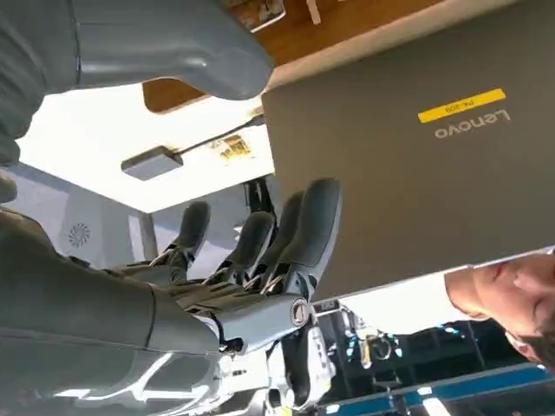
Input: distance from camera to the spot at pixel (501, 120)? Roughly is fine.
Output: Maybe 326 millimetres.
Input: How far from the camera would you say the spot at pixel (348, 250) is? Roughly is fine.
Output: About 308 millimetres.
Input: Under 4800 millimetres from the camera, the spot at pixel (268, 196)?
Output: yes
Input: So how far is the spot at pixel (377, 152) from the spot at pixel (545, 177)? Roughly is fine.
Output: Estimated: 131 millimetres.
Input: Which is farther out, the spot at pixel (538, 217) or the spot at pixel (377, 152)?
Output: I think the spot at pixel (377, 152).
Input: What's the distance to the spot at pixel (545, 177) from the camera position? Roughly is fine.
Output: Approximately 291 millimetres.
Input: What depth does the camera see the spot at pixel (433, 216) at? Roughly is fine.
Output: 302 millimetres.
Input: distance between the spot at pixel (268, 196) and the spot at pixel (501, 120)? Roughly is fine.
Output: Looks like 2187 millimetres.
